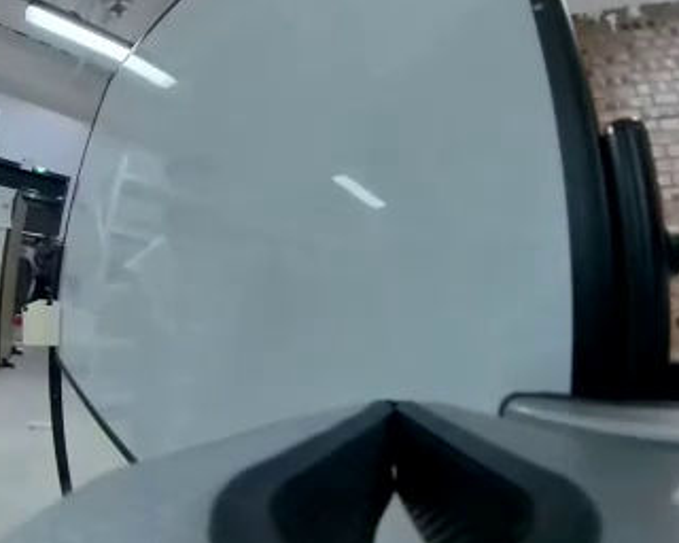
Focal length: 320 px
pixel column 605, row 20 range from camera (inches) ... 31
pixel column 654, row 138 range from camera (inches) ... 28
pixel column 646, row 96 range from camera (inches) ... 29
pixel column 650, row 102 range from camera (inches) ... 28
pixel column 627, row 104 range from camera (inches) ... 31
